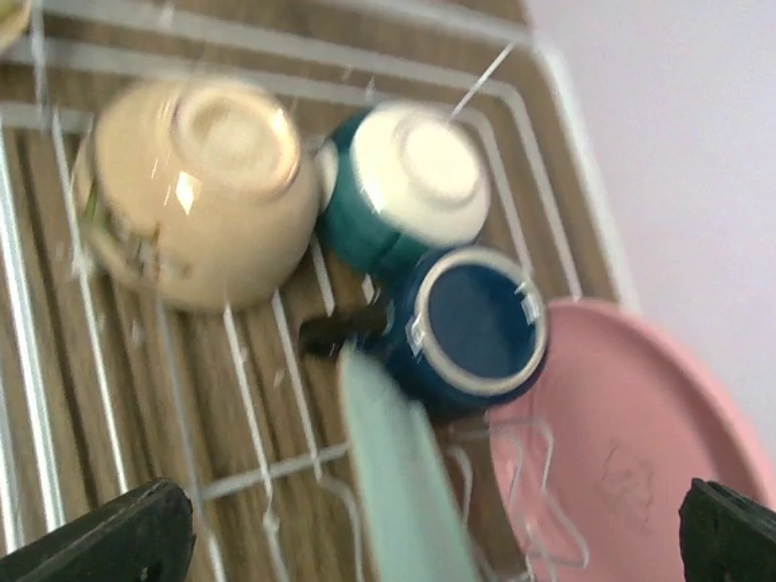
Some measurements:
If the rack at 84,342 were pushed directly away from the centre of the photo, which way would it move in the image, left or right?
left
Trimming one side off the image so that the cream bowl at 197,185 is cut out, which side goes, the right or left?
left
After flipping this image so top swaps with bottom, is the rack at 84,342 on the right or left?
left
